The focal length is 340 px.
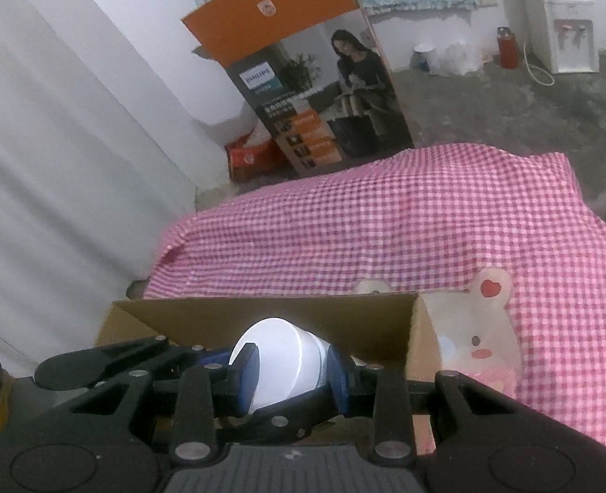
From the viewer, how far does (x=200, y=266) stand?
465 millimetres

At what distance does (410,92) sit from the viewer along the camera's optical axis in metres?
1.315

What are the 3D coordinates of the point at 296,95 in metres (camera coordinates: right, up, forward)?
(-0.019, 0.464, 0.983)

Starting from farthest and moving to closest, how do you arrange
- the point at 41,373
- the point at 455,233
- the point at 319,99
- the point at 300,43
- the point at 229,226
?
the point at 319,99, the point at 300,43, the point at 229,226, the point at 455,233, the point at 41,373

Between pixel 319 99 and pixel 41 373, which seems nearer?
pixel 41 373

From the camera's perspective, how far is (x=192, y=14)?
74.2 cm

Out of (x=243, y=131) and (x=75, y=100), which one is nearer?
(x=75, y=100)

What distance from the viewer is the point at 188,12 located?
1254 mm

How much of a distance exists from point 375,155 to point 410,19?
2.446 feet

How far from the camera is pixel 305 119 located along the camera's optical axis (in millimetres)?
1051

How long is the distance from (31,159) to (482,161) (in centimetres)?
129.5

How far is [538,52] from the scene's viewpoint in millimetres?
1037

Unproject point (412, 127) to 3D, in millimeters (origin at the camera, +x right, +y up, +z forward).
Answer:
(402, 442, 1170)

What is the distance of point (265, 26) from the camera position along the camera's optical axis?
2.604 feet

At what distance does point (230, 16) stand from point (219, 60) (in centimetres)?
15.1

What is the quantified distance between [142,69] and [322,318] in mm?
1277

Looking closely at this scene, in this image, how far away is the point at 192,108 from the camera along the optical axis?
4.166 feet

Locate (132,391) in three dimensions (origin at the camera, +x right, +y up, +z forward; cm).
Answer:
(-4.2, -3.5, 7.2)

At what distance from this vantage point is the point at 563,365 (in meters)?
0.186

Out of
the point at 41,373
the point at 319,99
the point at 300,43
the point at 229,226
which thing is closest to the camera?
the point at 41,373

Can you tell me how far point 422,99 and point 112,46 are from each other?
4.027ft

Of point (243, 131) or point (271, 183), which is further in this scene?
point (243, 131)

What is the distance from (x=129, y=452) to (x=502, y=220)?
329mm
